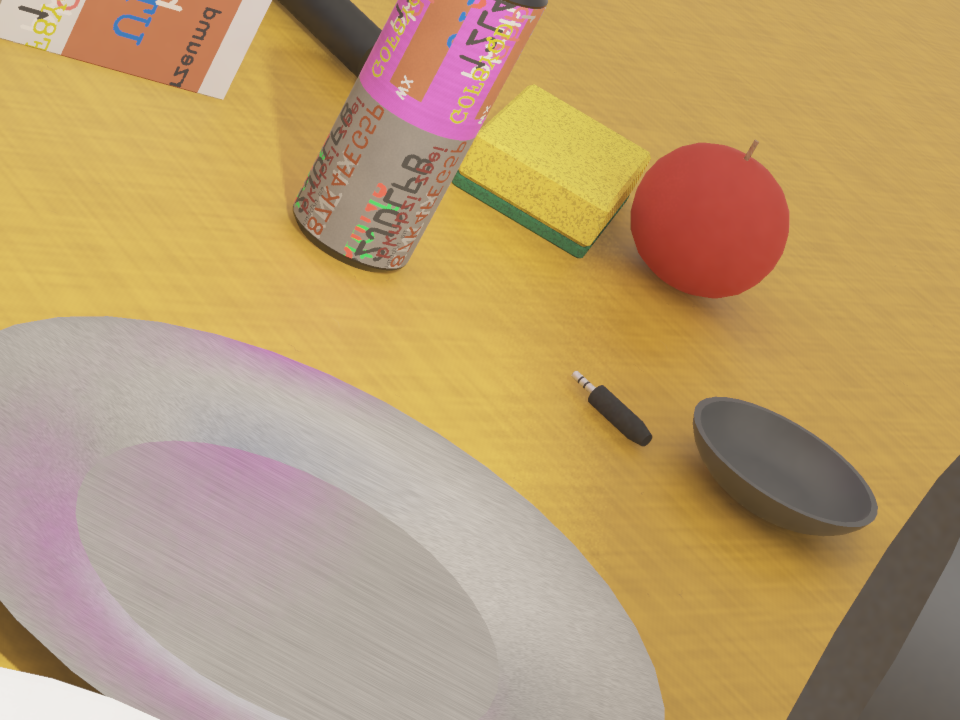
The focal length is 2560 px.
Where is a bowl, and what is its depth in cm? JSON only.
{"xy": [781, 469], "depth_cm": 106.2}
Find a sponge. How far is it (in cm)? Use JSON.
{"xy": [552, 170], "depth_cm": 116.3}
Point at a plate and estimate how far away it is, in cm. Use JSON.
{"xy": [282, 544], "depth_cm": 81.7}
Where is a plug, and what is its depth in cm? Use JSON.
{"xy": [615, 411], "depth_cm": 102.5}
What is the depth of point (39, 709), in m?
0.629
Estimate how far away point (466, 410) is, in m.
0.976
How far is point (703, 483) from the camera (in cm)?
102.4
